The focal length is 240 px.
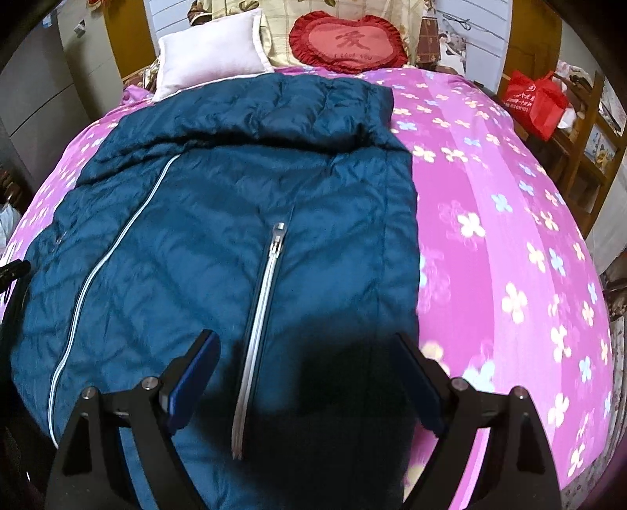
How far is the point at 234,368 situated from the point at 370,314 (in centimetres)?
8.7

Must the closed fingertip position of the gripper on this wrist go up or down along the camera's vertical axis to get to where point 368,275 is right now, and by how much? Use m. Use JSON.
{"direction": "up", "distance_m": 0.031}

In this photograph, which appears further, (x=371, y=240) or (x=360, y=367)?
(x=371, y=240)

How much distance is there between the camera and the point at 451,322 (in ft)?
0.515

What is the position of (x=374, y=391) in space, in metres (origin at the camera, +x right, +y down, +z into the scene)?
(0.039, 0.067, 0.113)

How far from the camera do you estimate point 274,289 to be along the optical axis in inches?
6.15

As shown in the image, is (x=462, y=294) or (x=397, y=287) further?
(x=462, y=294)

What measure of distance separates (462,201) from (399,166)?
10.4cm

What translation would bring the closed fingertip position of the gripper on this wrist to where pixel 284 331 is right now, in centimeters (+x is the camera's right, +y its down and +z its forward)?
(-1.2, 0.1, 1.0)

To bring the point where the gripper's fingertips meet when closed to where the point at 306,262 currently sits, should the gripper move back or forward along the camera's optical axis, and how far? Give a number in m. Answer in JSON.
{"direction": "forward", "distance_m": 0.032}

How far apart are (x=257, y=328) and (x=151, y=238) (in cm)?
12.6

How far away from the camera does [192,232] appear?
7.05 inches

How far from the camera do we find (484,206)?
0.223 metres

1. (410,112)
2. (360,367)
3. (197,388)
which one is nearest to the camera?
(197,388)

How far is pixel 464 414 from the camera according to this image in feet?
0.167

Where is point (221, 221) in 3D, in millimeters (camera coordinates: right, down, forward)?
(-65, -38, 184)

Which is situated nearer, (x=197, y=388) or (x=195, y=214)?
(x=197, y=388)

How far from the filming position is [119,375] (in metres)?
0.121

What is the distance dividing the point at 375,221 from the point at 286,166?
110 millimetres

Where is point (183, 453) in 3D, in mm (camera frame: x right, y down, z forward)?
(-70, 110, 97)

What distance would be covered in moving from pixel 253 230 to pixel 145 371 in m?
0.133

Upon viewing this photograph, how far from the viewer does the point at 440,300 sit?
167 mm

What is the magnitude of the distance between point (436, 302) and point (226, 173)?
0.223 meters

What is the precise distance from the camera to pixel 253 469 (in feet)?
0.316

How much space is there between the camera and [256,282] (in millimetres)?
159

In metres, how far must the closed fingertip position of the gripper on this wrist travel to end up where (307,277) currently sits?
0.040

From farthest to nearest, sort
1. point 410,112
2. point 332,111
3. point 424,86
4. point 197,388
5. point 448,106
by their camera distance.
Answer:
point 424,86
point 448,106
point 410,112
point 332,111
point 197,388
